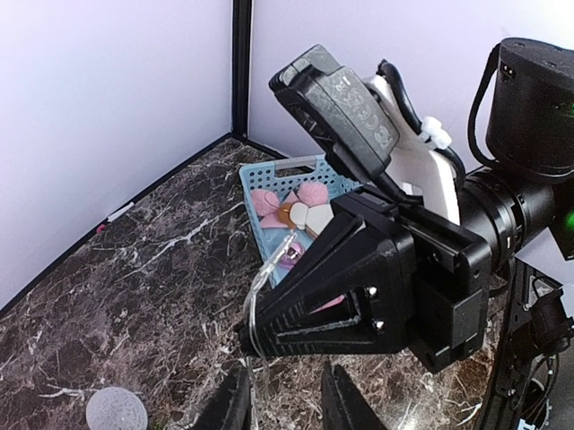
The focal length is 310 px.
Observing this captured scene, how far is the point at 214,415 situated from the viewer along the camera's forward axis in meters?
0.06

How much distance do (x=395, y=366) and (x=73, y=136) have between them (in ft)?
2.00

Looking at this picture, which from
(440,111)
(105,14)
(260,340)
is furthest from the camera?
(440,111)

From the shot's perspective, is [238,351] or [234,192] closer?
[238,351]

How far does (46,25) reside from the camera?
10.97 inches

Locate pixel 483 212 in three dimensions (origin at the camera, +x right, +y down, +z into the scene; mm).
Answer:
(102, -2, 130)

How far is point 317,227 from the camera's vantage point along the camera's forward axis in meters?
0.53

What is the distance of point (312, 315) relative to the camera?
0.15 m

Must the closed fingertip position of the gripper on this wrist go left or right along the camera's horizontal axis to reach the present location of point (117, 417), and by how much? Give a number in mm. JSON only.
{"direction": "left", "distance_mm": 124}

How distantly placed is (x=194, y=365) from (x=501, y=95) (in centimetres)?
42.7

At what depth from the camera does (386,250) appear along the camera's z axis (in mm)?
116

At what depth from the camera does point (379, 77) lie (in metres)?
0.10

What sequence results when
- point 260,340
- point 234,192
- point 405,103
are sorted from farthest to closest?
point 234,192, point 260,340, point 405,103

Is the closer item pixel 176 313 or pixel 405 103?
pixel 405 103

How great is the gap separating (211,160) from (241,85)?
201 mm

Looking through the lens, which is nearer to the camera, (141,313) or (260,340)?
(260,340)

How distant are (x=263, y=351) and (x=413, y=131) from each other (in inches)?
4.58

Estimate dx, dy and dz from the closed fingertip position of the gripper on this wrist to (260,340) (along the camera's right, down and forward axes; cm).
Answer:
(-1.1, 0.3, 4.1)

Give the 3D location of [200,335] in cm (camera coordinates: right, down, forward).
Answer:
(-11.1, 16.8, 40.1)

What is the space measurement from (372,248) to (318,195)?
1.444 feet

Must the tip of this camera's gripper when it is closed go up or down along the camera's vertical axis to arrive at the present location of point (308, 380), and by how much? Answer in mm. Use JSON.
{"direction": "down", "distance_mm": 165}

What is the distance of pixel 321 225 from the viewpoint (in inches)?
20.75

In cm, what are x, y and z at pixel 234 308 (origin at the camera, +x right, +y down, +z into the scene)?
(-6.6, 13.6, 43.5)

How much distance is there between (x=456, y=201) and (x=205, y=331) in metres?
0.38

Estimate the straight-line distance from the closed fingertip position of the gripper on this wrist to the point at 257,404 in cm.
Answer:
31.4

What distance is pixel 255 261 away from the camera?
19.47 inches

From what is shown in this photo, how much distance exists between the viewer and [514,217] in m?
0.14
